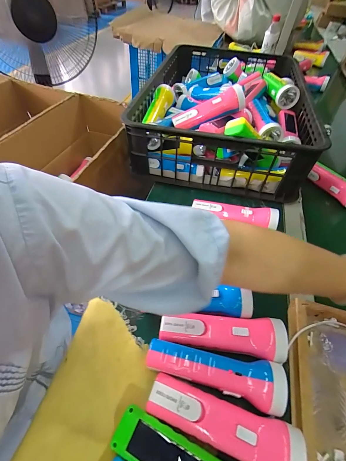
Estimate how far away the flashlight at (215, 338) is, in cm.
30.6
